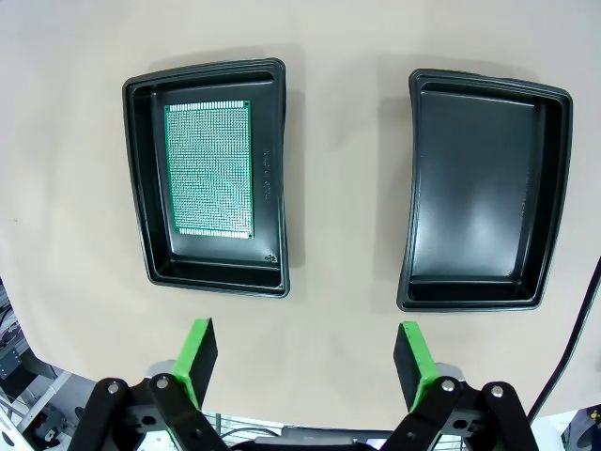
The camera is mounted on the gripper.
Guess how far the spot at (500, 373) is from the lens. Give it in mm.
Maybe 320 mm.
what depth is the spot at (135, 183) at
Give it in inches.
10.4 in, roughly.
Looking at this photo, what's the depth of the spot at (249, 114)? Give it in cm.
The camera is 25.9 cm from the spot at (249, 114).
